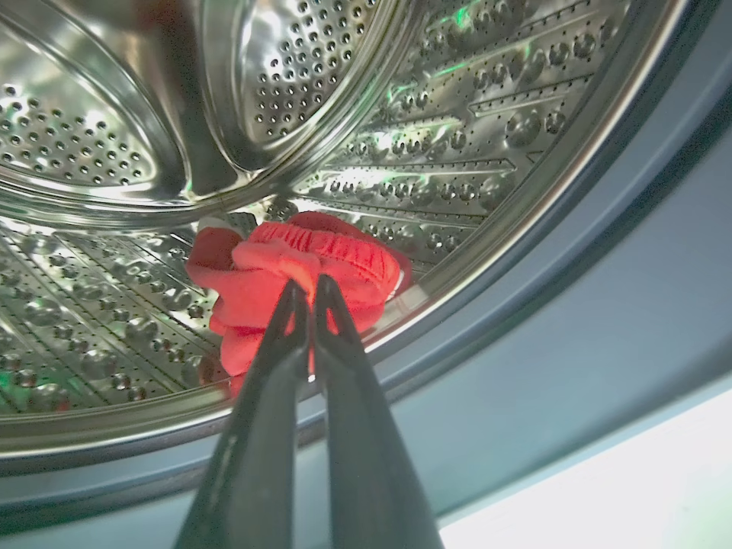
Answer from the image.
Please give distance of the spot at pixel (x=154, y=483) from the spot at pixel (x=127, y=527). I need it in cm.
about 2.1 cm
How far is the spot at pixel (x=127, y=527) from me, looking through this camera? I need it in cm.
about 14.6 cm
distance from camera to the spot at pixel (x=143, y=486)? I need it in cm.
about 16.2 cm
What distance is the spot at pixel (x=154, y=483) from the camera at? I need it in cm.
about 16.6 cm
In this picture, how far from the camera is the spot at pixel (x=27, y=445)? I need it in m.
about 0.143 m
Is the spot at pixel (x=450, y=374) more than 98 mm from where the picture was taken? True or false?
true
